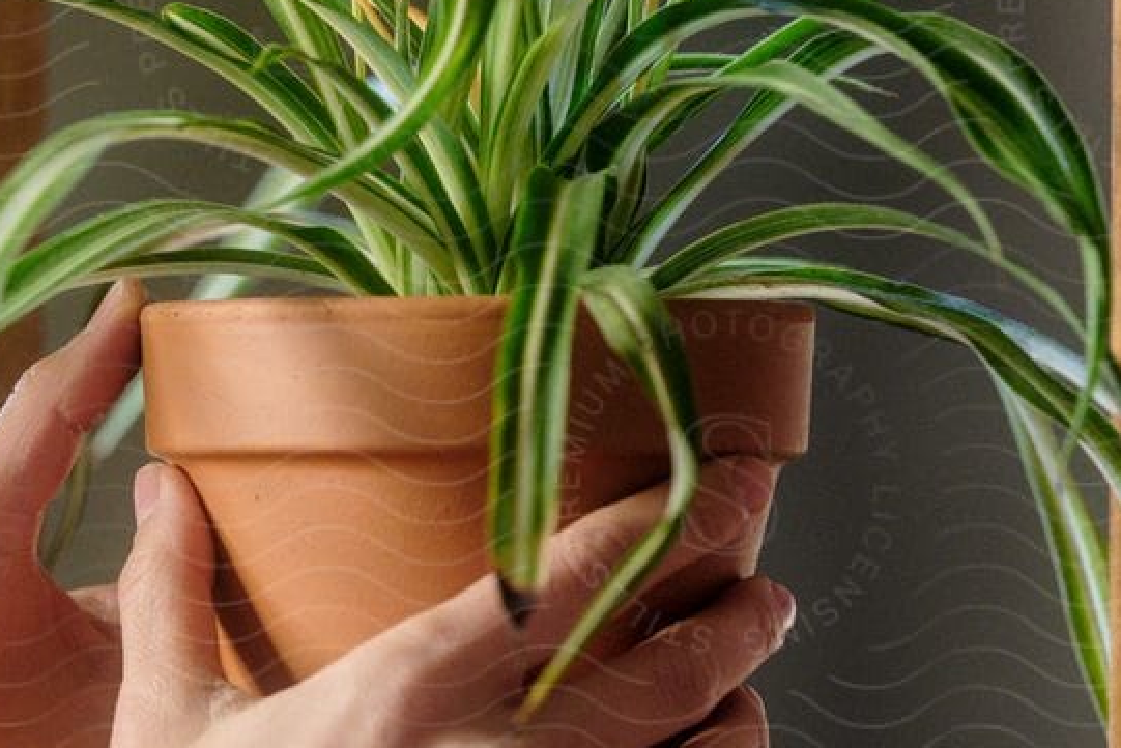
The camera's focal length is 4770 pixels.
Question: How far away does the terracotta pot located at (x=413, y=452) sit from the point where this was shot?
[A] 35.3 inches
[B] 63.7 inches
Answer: [A]

